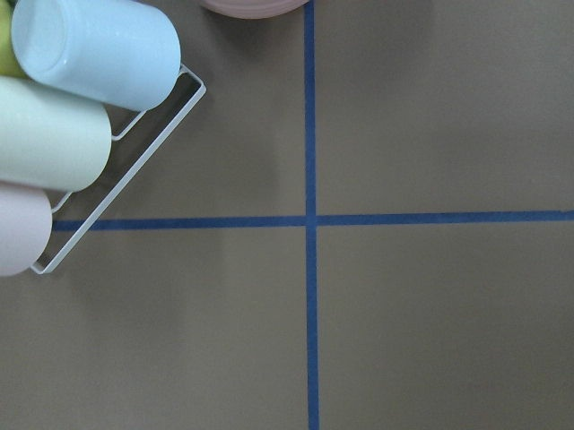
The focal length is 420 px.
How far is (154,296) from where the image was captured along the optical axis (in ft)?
1.27

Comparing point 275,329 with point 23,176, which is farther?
point 275,329

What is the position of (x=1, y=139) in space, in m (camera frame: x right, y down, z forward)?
(-0.166, -0.045, 0.240)

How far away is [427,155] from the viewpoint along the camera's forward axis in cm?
39.3

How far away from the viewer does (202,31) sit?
0.40 meters

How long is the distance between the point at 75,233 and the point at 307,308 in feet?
0.74

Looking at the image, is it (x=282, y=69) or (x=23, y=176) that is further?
(x=282, y=69)

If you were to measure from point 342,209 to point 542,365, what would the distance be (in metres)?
0.23

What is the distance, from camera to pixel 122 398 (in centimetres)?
38.0

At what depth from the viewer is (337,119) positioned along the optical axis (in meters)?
0.40

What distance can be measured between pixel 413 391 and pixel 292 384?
0.358ft

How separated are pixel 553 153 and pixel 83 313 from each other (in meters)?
0.46

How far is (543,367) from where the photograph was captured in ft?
1.24

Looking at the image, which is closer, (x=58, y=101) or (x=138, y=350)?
(x=58, y=101)

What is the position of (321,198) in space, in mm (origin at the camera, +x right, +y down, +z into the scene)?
(32, -18, 391)

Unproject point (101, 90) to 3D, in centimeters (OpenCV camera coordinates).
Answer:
(-11.8, -8.1, 26.4)

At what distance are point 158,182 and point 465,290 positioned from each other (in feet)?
0.99

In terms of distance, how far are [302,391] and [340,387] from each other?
0.03m

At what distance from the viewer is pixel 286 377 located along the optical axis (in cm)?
38.0

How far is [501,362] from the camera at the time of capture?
0.38m

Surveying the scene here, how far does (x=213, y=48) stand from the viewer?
0.40 meters
